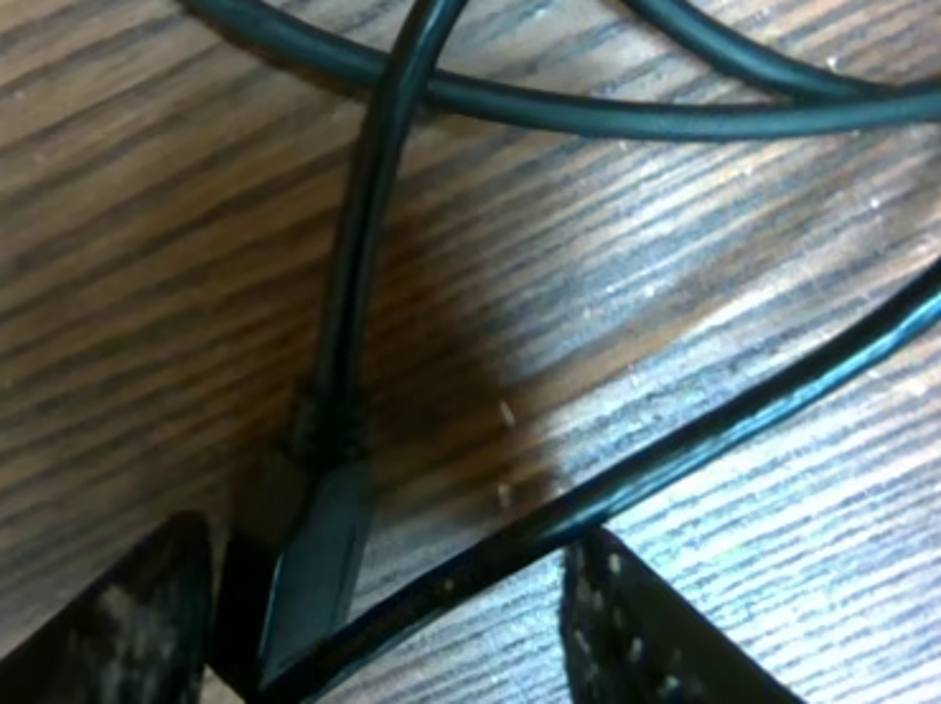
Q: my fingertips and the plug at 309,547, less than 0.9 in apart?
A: Yes
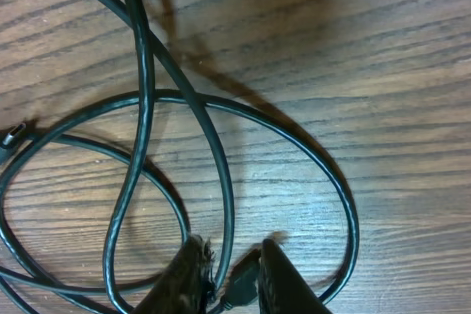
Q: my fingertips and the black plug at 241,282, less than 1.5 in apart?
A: No
